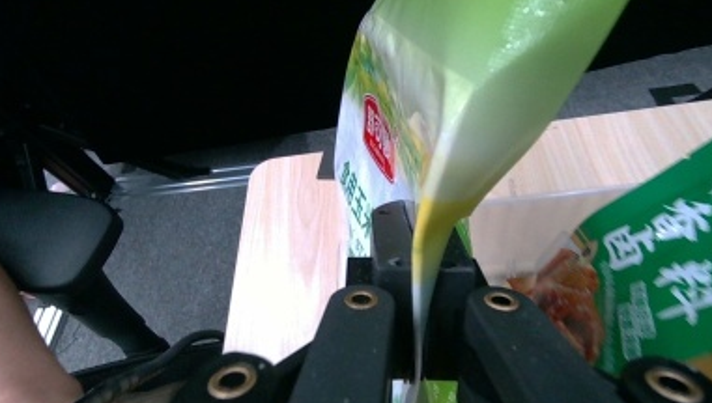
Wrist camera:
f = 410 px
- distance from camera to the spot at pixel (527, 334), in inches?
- I'd say 2.4 in.
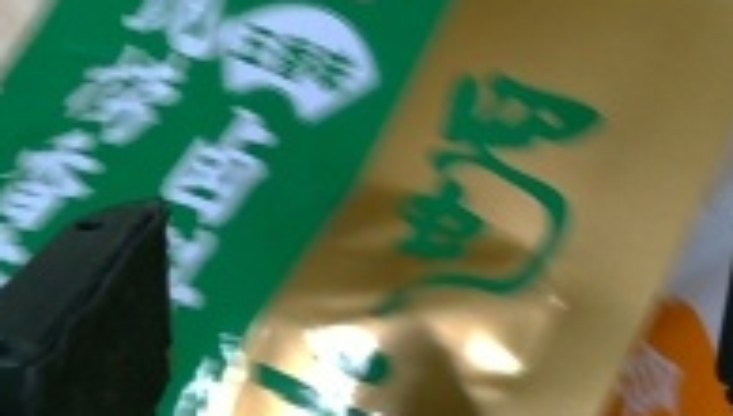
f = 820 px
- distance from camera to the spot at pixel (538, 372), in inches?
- I'd say 5.2 in.
